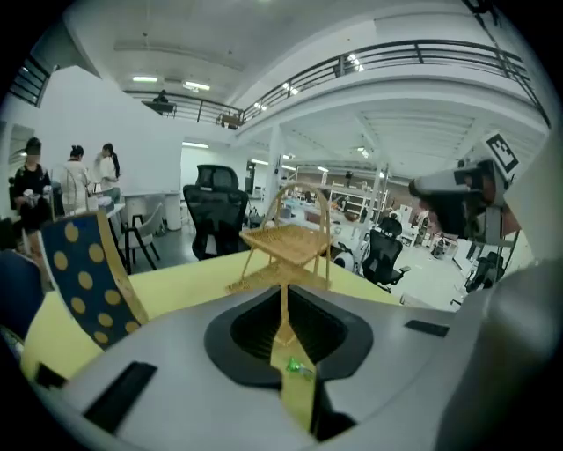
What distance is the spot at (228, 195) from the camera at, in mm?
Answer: Relative to the camera, the spot at (228, 195) sits at a depth of 837 mm.
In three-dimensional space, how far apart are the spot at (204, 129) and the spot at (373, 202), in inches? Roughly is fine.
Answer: The estimated distance from the spot at (373, 202) to the spot at (204, 129) is 188 in.
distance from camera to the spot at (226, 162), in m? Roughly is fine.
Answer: The spot at (226, 162) is at a depth of 5.07 m.
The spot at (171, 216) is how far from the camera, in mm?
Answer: Relative to the camera, the spot at (171, 216) sits at a depth of 2132 mm.
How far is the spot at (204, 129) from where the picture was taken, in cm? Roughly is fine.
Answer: From the viewpoint of this photo, the spot at (204, 129) is 327 cm away.
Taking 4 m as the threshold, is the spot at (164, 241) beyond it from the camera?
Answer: no
